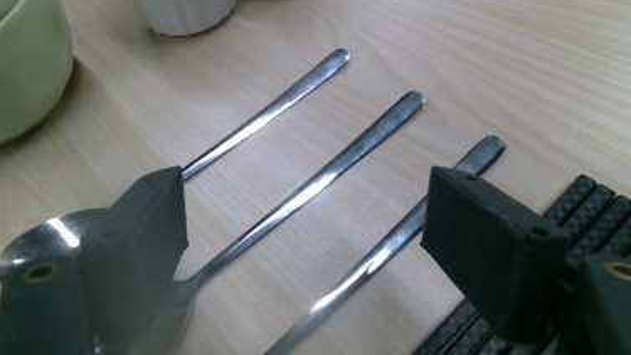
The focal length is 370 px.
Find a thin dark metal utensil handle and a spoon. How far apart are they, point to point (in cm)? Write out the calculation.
Thin dark metal utensil handle: pixel (399, 113), depth ≈ 17.1 cm
Spoon: pixel (478, 160), depth ≈ 15.4 cm
Offset across the image ≈ 3.6 cm
Depth offset = 17.1 - 15.4 = 1.7 cm
Distance = √(offset across the image² + depth offset²) = √(3.6² + 1.7²) = 4.0 cm
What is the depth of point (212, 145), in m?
0.177
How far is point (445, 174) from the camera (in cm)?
8.9
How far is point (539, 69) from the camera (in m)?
0.174
